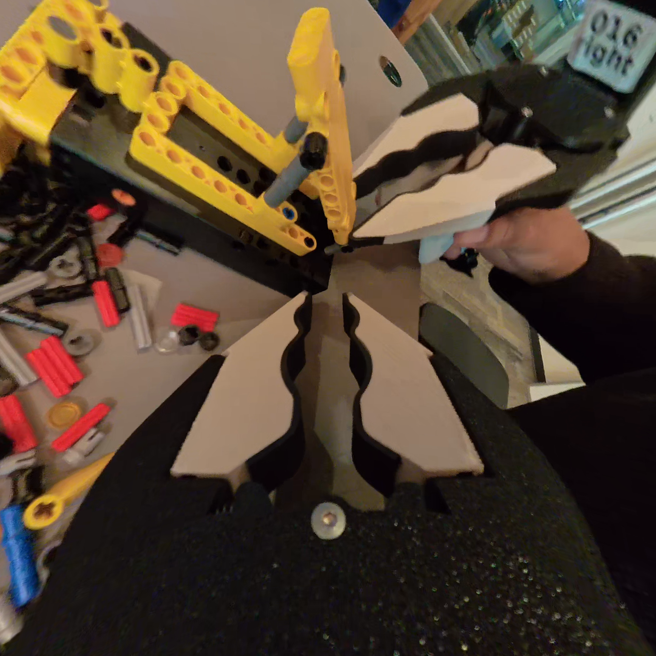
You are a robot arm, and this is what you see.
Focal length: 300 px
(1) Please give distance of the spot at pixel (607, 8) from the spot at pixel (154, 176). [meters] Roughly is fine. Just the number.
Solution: 0.21
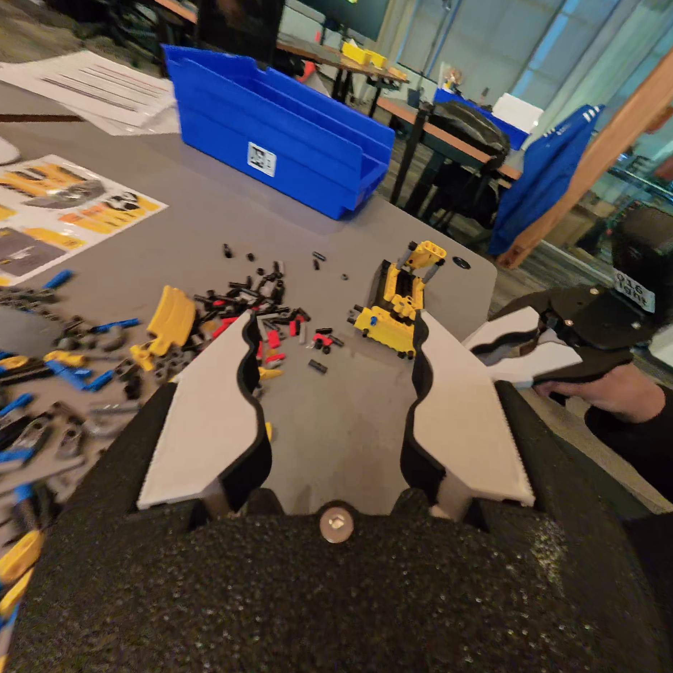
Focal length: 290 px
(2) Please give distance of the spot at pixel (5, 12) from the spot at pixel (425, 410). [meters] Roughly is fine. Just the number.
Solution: 4.93
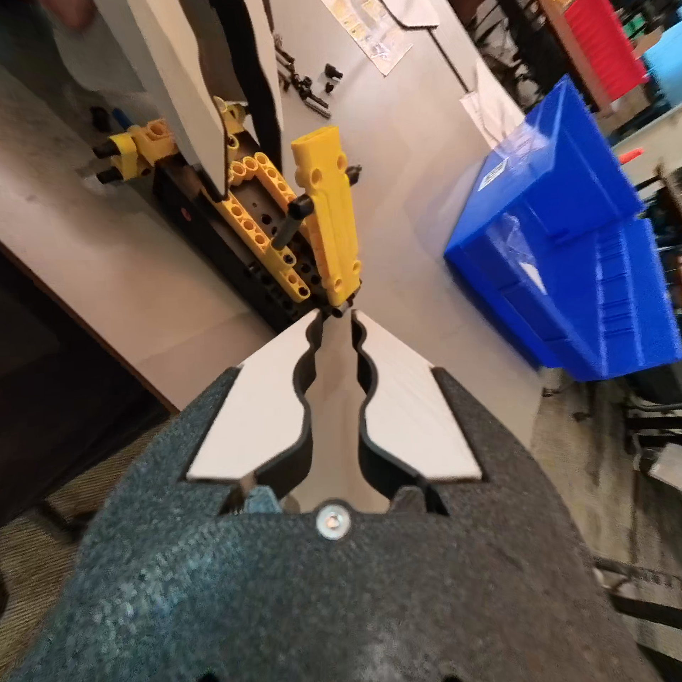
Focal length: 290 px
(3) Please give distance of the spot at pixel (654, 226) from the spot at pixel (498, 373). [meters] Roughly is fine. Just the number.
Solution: 5.22
